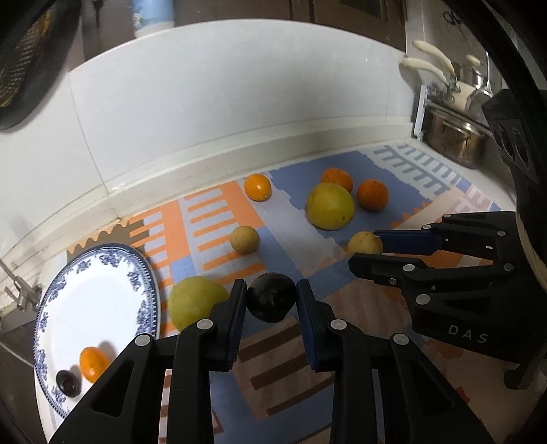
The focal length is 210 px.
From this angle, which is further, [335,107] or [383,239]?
[335,107]

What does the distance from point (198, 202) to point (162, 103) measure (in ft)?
0.490

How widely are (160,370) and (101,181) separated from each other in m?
0.296

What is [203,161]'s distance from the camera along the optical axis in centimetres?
28.4

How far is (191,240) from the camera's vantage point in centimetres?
22.1

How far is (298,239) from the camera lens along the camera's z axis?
0.213 metres

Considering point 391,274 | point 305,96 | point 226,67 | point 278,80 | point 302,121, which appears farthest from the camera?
point 302,121

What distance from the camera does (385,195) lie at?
0.222 metres

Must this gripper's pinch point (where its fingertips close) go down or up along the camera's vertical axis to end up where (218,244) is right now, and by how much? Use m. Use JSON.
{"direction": "up", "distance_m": 0.022}

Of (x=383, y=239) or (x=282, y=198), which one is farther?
(x=282, y=198)

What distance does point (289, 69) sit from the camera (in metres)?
0.254

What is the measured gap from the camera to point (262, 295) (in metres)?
0.115

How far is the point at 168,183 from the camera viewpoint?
276 millimetres

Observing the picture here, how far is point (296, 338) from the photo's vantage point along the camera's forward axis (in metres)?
0.141

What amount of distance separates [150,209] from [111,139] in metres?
0.123

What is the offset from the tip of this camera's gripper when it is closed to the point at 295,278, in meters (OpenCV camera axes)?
(0.022, 0.006, 0.050)

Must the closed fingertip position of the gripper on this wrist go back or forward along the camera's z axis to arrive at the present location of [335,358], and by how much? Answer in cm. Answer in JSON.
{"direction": "back", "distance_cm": 6.2}

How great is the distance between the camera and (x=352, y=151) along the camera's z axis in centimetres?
35.8

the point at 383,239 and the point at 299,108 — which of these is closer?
the point at 383,239

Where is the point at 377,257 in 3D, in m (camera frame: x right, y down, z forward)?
(0.070, 0.017, 0.125)

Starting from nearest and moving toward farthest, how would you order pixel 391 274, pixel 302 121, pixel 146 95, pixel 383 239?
1. pixel 391 274
2. pixel 383 239
3. pixel 146 95
4. pixel 302 121

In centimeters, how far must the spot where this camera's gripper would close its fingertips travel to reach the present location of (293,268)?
6.2

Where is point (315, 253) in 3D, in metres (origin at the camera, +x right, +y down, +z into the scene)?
(0.042, 0.020, 0.199)

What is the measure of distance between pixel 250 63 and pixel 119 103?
188mm

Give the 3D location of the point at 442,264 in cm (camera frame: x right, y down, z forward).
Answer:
(18.6, 3.5, 17.1)

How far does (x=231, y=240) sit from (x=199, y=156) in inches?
6.50

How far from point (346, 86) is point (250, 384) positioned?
0.456 meters
